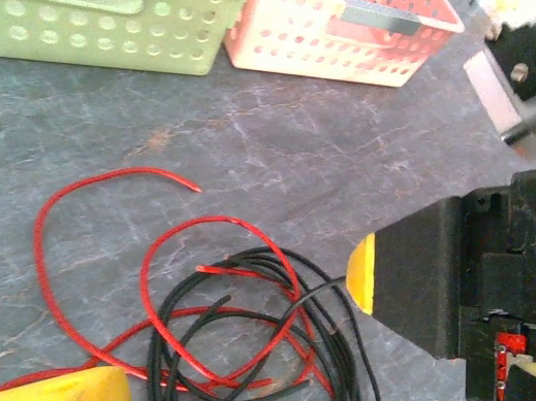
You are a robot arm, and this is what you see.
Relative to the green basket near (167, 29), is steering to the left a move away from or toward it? toward
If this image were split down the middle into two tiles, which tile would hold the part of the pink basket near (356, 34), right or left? right
